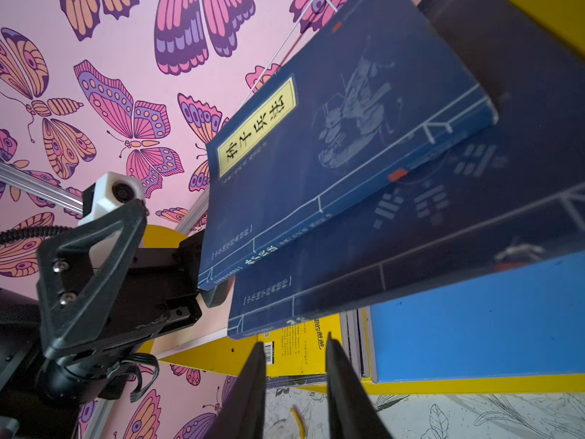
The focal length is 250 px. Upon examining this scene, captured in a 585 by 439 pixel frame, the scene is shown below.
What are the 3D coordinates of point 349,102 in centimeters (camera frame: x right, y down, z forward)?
(2.8, -5.2, 11.7)

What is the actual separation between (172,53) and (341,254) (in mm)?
479

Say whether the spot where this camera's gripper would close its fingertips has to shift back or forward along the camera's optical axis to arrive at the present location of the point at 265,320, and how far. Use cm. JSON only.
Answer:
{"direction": "forward", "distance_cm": 3.0}

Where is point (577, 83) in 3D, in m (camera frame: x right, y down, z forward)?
(0.078, -0.035, 0.066)

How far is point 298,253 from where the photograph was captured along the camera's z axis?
0.411 ft

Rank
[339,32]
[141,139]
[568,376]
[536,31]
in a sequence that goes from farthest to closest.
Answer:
[141,139] > [568,376] > [339,32] > [536,31]

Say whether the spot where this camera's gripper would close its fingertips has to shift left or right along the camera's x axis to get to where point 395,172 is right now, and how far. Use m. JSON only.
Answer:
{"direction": "right", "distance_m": 0.037}

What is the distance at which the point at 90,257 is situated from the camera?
0.171 meters

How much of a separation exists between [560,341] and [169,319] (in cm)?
36.1

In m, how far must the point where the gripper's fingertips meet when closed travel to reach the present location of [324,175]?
0.072

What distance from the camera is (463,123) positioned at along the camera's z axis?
0.260 ft

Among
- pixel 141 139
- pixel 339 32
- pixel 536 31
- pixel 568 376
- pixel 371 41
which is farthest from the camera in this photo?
pixel 141 139

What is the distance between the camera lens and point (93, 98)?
497 mm

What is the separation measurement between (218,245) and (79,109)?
22.72 inches

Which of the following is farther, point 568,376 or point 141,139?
point 141,139

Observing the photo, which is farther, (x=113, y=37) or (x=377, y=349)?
(x=113, y=37)

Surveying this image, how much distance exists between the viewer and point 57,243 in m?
0.150

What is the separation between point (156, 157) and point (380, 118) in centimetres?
62.4

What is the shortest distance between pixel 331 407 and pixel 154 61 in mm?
539

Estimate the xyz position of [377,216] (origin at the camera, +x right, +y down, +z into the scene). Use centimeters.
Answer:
(3.4, -0.1, 9.9)

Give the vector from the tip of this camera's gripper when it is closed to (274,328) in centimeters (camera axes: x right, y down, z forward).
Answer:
(-1.1, 0.2, 2.8)

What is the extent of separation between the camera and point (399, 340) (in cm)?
35.7

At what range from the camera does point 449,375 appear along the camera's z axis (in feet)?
0.970

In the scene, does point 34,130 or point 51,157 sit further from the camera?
point 51,157

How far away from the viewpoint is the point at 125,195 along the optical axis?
0.230 meters

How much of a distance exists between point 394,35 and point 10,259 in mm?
904

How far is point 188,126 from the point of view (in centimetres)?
52.6
